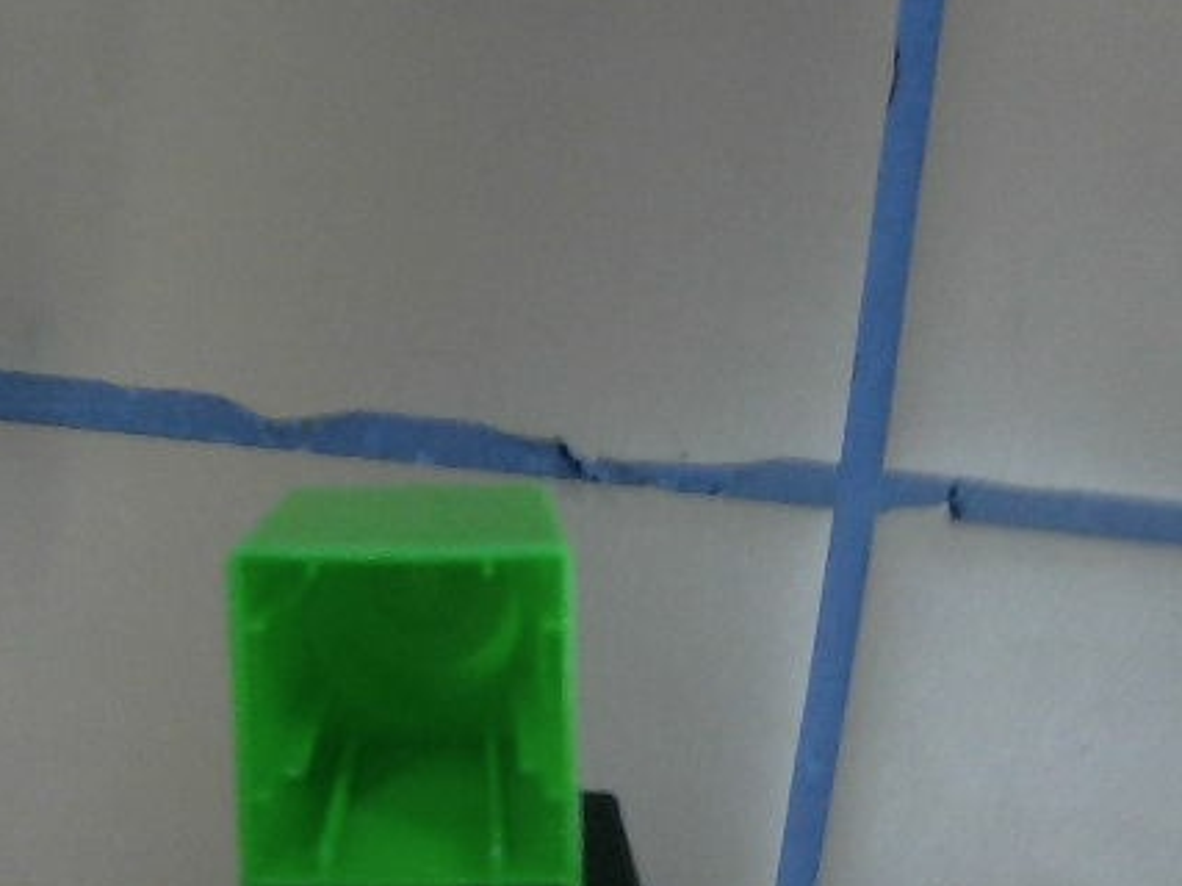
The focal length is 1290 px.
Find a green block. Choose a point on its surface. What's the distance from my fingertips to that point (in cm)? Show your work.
Where the fingertips would meet: at (534, 876), depth ≈ 16.0 cm
Green block: at (399, 613), depth ≈ 16.7 cm
Forward = object depth - fingertip depth = 16.7 - 16.0 = 0.7 cm
Right of the fingertips ≈ -1.7 cm
Down from the fingertips ≈ -3.2 cm
Distance = √(forward² + right² + down²) = √(0.7² + (-1.7)² + (-3.2)²) = 3.7 cm
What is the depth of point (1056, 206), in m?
0.282
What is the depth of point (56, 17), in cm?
25.2
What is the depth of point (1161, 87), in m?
0.281
